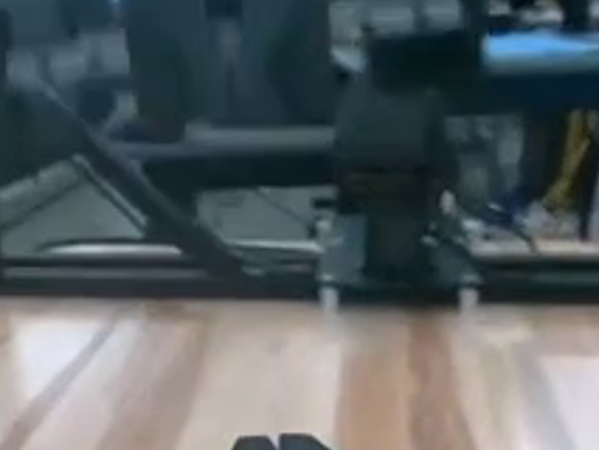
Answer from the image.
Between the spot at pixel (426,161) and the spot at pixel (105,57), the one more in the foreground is the spot at pixel (105,57).
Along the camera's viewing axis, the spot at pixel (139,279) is 75.9 cm out.
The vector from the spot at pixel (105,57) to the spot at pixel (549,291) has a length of 47.4 cm.
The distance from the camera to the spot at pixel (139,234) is 82.5 cm.
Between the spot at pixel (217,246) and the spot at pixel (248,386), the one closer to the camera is the spot at pixel (248,386).
